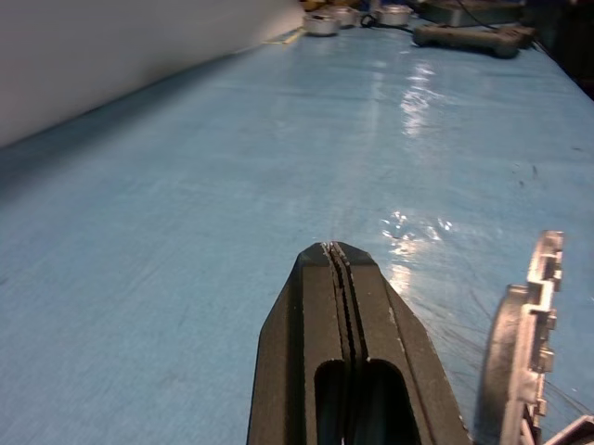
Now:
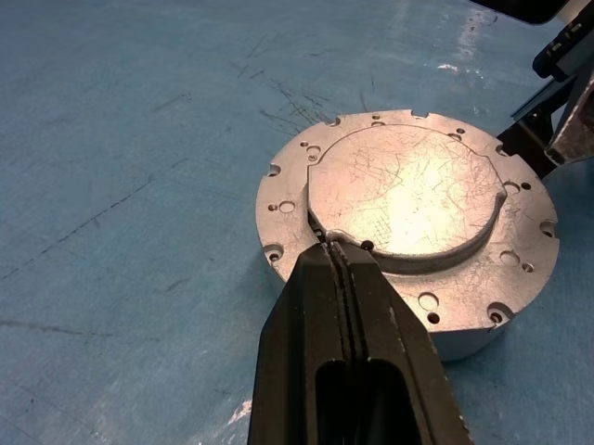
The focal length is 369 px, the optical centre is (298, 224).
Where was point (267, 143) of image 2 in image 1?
hidden
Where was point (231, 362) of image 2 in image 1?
out of view
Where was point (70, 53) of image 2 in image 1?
[156, 270]
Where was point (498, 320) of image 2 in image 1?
out of view
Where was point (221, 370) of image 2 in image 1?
out of view
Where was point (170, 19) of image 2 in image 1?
[244, 212]
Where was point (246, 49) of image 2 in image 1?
hidden
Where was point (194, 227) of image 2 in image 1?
out of view
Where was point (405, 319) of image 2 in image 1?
on the gripper
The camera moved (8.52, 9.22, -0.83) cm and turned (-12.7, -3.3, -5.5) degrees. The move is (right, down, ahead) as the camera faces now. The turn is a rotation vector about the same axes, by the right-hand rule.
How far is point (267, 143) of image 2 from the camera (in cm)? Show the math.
Same point in image 1: hidden, so can't triangulate
Depth by eye ≈ 19.7 cm
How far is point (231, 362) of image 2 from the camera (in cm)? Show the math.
Same point in image 1: out of view, so can't triangulate
Depth by eye ≈ 12.1 cm
